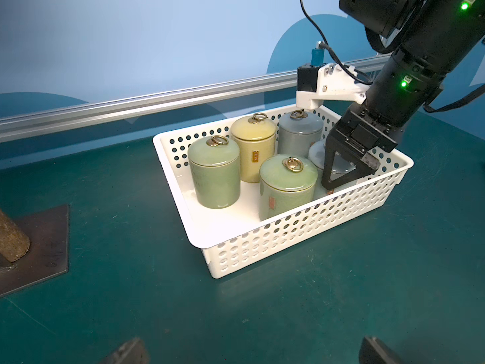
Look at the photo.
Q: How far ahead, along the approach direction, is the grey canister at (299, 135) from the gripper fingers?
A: 33.4 cm
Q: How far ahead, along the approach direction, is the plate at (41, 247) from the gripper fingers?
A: 20.1 cm
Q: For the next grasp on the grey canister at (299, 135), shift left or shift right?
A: right
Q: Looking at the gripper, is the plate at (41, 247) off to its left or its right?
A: left
